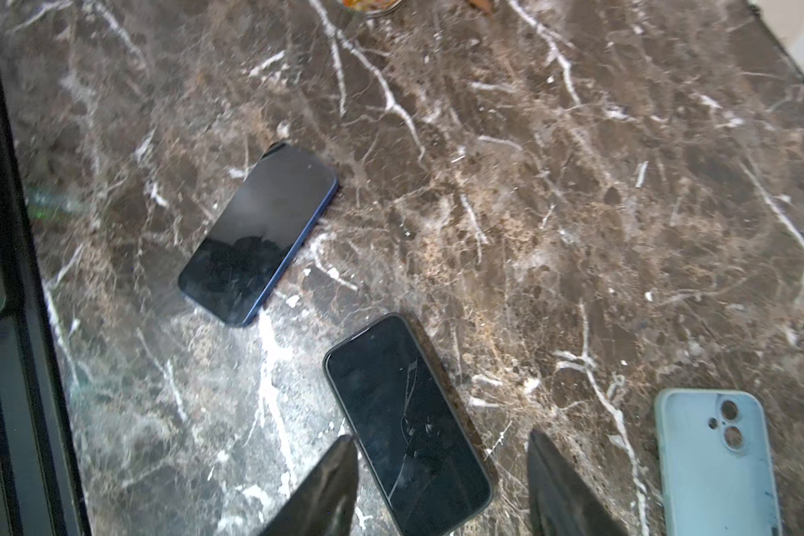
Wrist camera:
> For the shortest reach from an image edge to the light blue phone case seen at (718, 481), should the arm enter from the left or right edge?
right
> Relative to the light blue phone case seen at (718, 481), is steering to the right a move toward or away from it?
toward
